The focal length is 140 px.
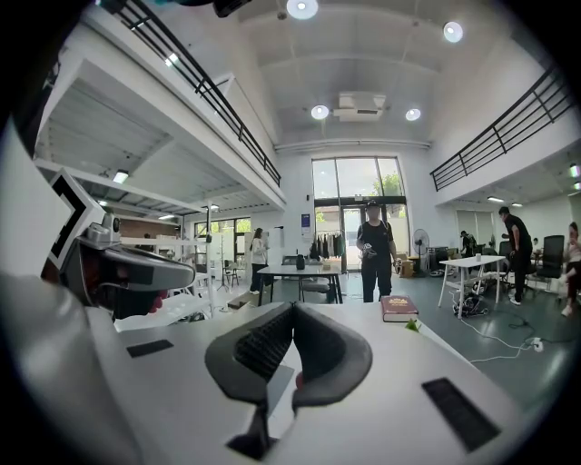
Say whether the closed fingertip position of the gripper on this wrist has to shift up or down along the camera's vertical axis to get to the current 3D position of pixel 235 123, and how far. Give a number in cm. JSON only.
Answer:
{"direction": "up", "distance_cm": 244.9}

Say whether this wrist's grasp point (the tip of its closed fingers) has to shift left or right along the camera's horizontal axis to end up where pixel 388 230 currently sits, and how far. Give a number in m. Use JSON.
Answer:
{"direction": "right", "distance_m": 1.306}

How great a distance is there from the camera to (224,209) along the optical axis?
518.8 centimetres

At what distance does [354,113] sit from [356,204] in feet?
10.46

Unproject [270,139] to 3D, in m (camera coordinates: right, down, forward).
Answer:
(-0.897, -3.534, 4.534)

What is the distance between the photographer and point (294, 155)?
202.32 inches

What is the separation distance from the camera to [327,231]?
4.79 meters

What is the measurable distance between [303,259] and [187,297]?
6.029 ft

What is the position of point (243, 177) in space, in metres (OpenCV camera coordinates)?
(-0.976, -1.067, 2.428)

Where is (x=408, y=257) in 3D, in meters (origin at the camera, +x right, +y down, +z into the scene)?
(3.811, 0.813, 3.821)

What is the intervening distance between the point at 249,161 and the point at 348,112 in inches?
149.74

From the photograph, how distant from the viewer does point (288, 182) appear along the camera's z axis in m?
5.06

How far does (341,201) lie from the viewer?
15.808 feet

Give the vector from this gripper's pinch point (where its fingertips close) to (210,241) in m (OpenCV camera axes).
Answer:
(-1.134, 0.052, 1.571)

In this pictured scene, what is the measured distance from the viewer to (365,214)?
4.65 metres

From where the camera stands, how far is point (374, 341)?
0.39 meters

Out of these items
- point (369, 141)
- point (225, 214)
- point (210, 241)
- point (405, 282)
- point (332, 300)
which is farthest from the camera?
point (225, 214)

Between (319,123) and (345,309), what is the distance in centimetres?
604.4

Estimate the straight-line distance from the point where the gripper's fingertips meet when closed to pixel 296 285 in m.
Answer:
3.87

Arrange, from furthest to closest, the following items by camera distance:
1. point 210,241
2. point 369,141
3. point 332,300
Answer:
point 369,141
point 332,300
point 210,241

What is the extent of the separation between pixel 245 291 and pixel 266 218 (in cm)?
267.1

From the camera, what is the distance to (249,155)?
94.62 inches

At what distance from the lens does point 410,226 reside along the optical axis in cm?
402.0

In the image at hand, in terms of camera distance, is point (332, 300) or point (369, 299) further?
point (332, 300)

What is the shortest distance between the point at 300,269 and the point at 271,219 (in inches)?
130.59

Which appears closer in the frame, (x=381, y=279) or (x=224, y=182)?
(x=381, y=279)

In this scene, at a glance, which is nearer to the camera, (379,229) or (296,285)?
(379,229)
